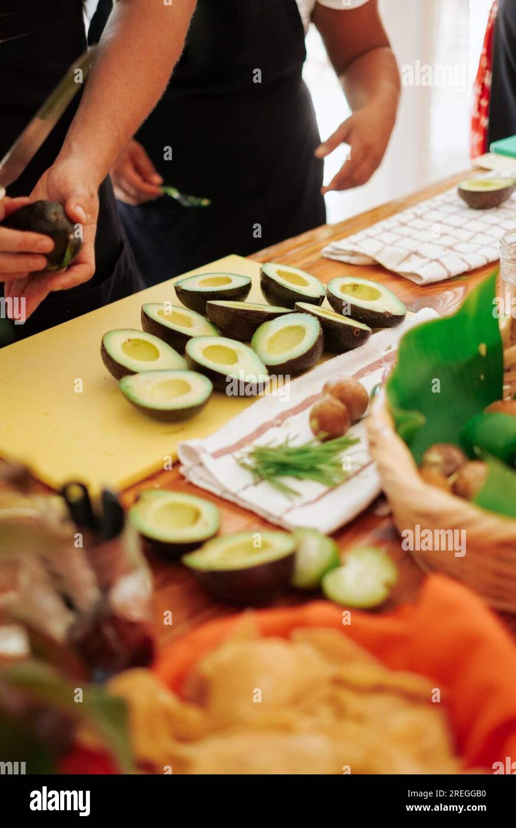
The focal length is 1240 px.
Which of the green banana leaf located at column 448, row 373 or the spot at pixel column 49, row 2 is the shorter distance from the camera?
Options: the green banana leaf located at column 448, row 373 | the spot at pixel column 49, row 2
the green banana leaf located at column 448, row 373

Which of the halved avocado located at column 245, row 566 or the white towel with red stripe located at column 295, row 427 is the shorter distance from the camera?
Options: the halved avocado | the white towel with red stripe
the halved avocado

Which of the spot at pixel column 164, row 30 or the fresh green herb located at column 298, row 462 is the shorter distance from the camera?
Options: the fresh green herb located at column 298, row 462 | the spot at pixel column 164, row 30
the fresh green herb located at column 298, row 462

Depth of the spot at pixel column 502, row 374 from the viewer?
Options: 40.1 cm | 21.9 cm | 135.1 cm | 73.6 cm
135.1 cm

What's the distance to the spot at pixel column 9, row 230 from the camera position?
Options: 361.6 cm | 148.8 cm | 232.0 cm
148.8 cm

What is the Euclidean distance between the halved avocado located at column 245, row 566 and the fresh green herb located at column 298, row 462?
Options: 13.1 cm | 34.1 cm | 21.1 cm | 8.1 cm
21.1 cm

